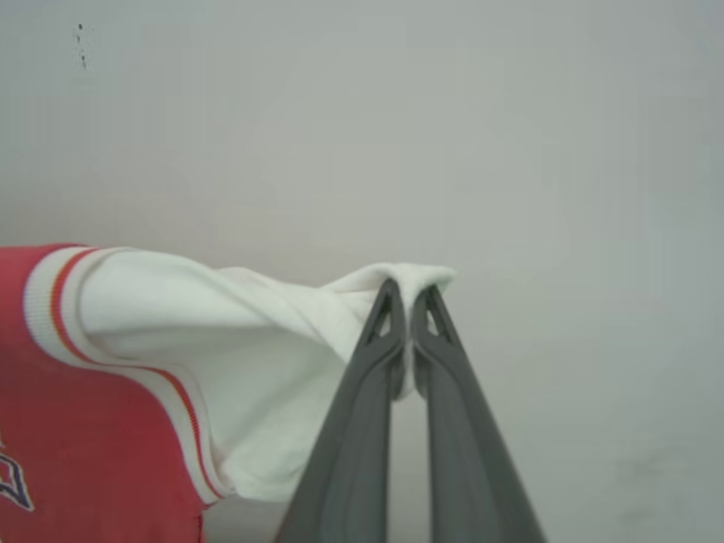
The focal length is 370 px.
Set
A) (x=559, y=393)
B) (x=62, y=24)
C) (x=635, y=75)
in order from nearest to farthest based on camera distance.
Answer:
(x=635, y=75) → (x=62, y=24) → (x=559, y=393)

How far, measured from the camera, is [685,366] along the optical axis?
1.228 ft

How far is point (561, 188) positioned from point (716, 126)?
15.8cm

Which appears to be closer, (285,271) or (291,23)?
(291,23)

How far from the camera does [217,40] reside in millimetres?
323

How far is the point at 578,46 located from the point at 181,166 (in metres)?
0.37

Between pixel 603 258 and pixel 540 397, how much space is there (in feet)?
0.58

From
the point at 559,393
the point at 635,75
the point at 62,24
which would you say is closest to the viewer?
the point at 635,75

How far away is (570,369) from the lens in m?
0.39

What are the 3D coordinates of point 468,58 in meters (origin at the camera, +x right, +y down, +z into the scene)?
(0.091, -0.184, 0.305)

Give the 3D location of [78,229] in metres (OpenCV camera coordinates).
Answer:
(-0.274, -0.041, 0.381)

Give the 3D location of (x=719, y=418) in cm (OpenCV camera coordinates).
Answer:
(43.6, 18.3, 39.1)

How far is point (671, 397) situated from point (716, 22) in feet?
1.28

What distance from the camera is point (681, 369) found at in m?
0.38

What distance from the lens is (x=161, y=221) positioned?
372mm

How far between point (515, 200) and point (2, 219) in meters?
0.50

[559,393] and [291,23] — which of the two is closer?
[291,23]

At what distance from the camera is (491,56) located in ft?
0.99

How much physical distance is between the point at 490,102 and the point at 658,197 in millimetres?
194

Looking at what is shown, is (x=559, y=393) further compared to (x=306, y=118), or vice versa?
(x=559, y=393)

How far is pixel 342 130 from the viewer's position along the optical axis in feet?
1.10

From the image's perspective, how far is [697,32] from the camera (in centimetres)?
27.0

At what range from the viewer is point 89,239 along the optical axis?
0.38 meters
